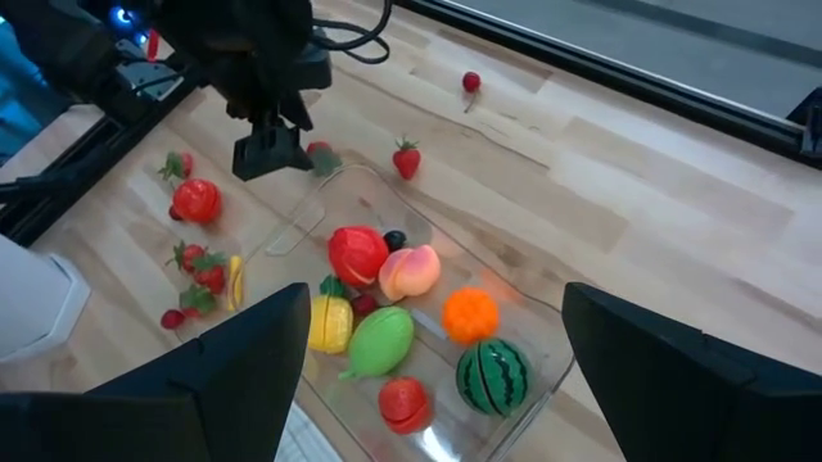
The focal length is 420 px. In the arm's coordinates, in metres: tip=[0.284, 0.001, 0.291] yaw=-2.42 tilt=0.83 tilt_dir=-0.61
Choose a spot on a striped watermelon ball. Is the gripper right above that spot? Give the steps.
Striped watermelon ball: pixel (492, 367)
Spot straight below the gripper: (501, 382)
Gap right in the picture ≈ -0.006 m
Gap up in the picture ≈ 0.011 m
Picture right, in the arm's axes = (cos(yaw), sin(yaw)) = (cos(-2.42), sin(-2.42)) = (-0.751, -0.661)
Picture up, in the arm's axes = (-sin(yaw), cos(yaw)) = (0.661, -0.751)
Move = gap right * picture right + gap up * picture up = -0.006 * (-0.751, -0.661) + 0.011 * (0.661, -0.751) = (0.012, -0.004) m
Target = tip + move = (0.284, 0.001) + (0.012, -0.004) = (0.296, -0.003) m
Length of the move = sqrt(0.012^2 + (-0.004)^2) = 0.013 m
Lined up (within 0.02 m)? 0.013 < 0.02, so yes
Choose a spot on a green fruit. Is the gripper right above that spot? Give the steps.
Green fruit: pixel (383, 334)
Spot straight below the gripper: (501, 382)
Gap right in the picture ≈ -0.101 m
Gap up in the picture ≈ 0.045 m
Picture right, in the arm's axes = (cos(yaw), sin(yaw)) = (cos(-2.42), sin(-2.42)) = (-0.751, -0.661)
Picture up, in the arm's axes = (-sin(yaw), cos(yaw)) = (0.661, -0.751)
Move = gap right * picture right + gap up * picture up = -0.101 * (-0.751, -0.661) + 0.045 * (0.661, -0.751) = (0.106, 0.033) m
Target = tip + move = (0.284, 0.001) + (0.106, 0.033) = (0.390, 0.034) m
Length of the move = sqrt(0.106^2 + 0.033^2) = 0.111 m
Lined up (within 0.02 m)? 0.111 >= 0.02, so no
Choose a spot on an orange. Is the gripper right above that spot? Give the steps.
Orange: pixel (472, 312)
Spot straight below the gripper: (501, 382)
Gap right in the picture ≈ -0.022 m
Gap up in the picture ≈ 0.060 m
Picture right, in the arm's axes = (cos(yaw), sin(yaw)) = (cos(-2.42), sin(-2.42)) = (-0.751, -0.661)
Picture up, in the arm's axes = (-sin(yaw), cos(yaw)) = (0.661, -0.751)
Move = gap right * picture right + gap up * picture up = -0.022 * (-0.751, -0.661) + 0.060 * (0.661, -0.751) = (0.056, -0.031) m
Target = tip + move = (0.284, 0.001) + (0.056, -0.031) = (0.340, -0.030) m
Length of the move = sqrt(0.056^2 + (-0.031)^2) = 0.064 m
Lined up (within 0.02 m)? 0.064 >= 0.02, so no
